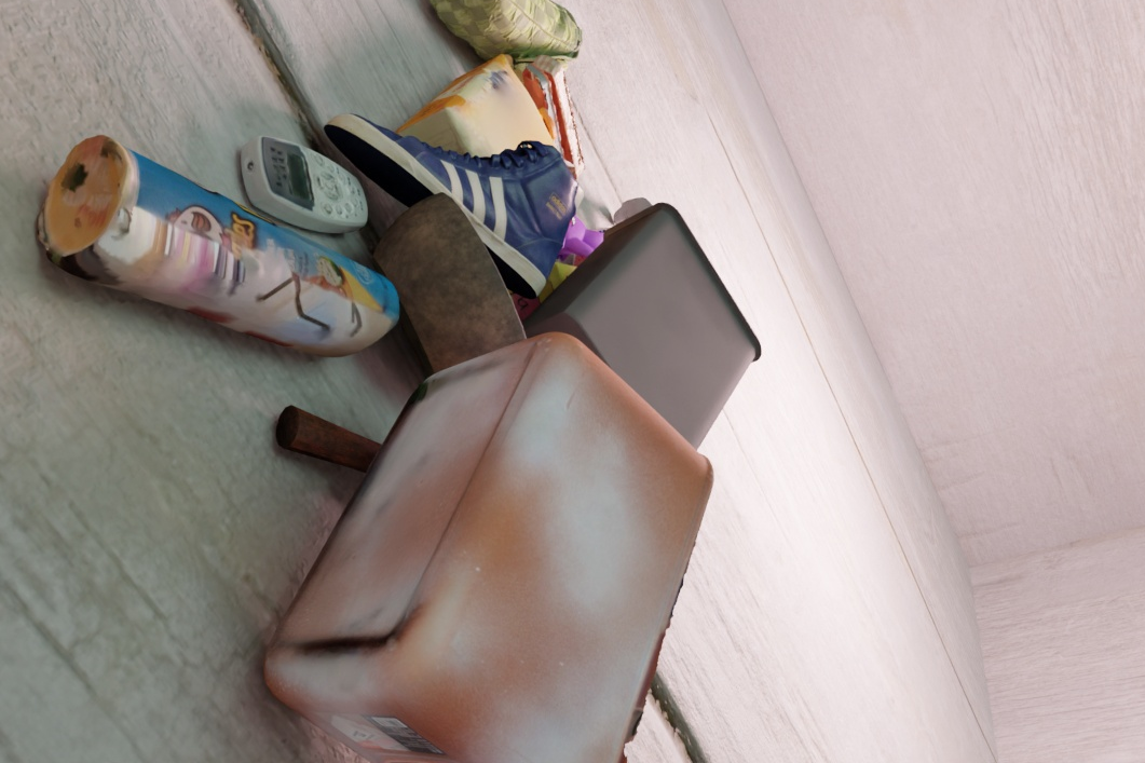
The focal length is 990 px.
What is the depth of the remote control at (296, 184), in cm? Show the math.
Edges: (239, 166), (368, 209)
Actual span across the line of sight ≈ 10.3 cm
Span in pixels = √((368 - 239)² + (209 - 166)²) = 136 px
Depth = focal length · actual span / span in pixels = 990 · 10.3 / 136 = 75.0 cm
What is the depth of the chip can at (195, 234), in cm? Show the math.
Edges: (47, 186), (371, 345)
Actual span across the line of sight ≈ 22.8 cm
Span in pixels = √((371 - 47)² + (345 - 186)²) = 361 px
Depth = focal length · actual span / span in pixels = 990 · 22.8 / 361 = 62.5 cm
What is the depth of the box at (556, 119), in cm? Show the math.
Edges: (518, 60), (579, 175)
Actual span across the line of sight ≈ 14.8 cm
Span in pixels = √((579 - 518)² + (175 - 60)²) = 130 px
Depth = focal length · actual span / span in pixels = 990 · 14.8 / 130 = 112.7 cm
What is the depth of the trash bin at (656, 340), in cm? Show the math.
Edges: (576, 266), (742, 378)
Actual span across the line of sight ≈ 18.8 cm
Span in pixels = √((742 - 576)² + (378 - 266)²) = 200 px
Depth = focal length · actual span / span in pixels = 990 · 18.8 / 200 = 93.1 cm
